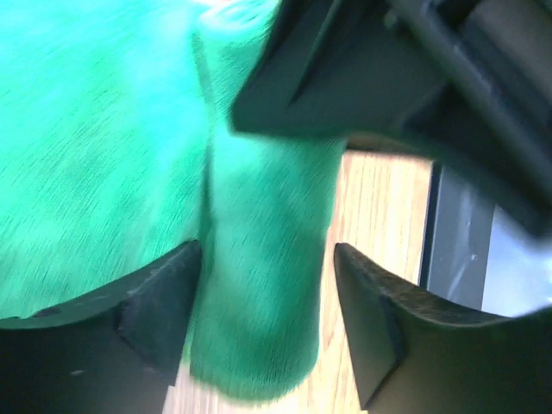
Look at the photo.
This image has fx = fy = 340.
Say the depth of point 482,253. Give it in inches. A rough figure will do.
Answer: 15 inches
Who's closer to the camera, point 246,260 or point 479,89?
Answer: point 479,89
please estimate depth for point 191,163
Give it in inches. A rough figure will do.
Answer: 6 inches
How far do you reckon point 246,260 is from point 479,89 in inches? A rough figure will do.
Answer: 4 inches
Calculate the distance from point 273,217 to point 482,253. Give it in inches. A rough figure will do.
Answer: 13 inches
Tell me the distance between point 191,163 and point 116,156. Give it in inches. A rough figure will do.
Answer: 1 inch
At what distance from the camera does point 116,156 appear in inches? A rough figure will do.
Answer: 5 inches
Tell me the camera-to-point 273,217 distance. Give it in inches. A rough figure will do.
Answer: 5 inches
